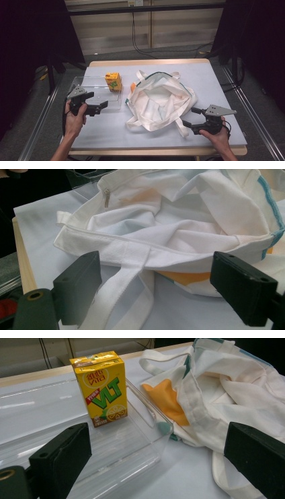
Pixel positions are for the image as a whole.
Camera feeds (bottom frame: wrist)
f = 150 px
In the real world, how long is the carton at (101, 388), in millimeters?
About 114 mm, I think.
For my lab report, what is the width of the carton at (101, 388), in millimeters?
Maybe 64 mm.
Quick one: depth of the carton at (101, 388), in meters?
It's roughly 0.208 m from the lens.
